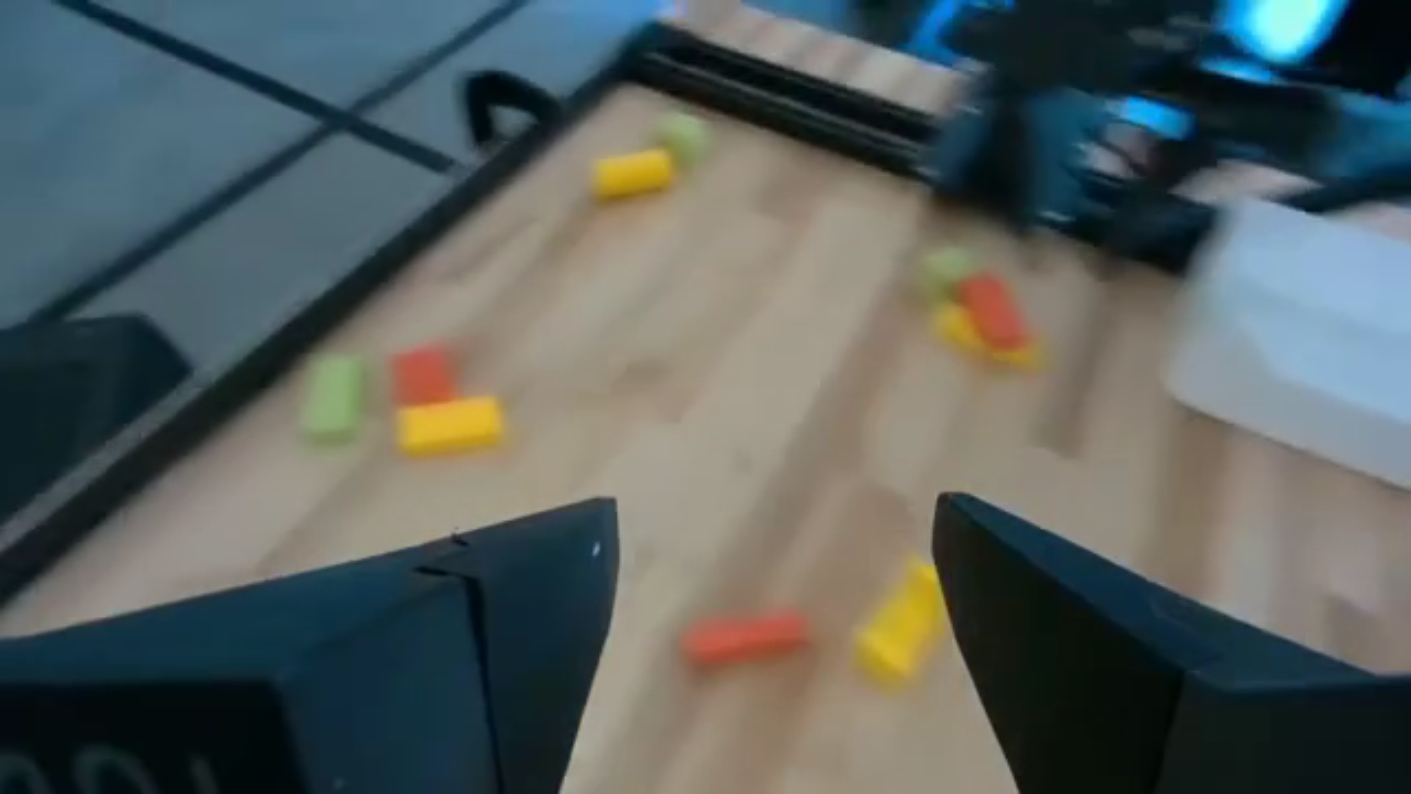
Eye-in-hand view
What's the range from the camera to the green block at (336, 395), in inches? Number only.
18.0
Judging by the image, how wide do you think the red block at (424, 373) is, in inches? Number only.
1.4
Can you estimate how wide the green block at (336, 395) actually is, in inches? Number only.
1.4
